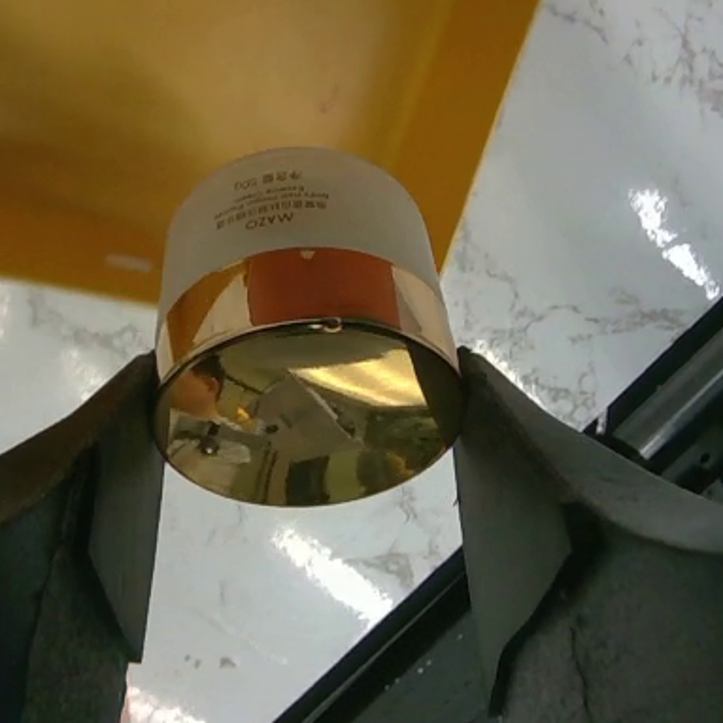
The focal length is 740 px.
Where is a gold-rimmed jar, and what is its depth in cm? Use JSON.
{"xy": [299, 301], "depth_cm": 11.5}
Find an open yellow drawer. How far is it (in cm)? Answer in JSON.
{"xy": [89, 29], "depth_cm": 23.2}
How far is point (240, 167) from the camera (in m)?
0.143
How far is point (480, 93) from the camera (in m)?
0.234
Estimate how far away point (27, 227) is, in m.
0.232
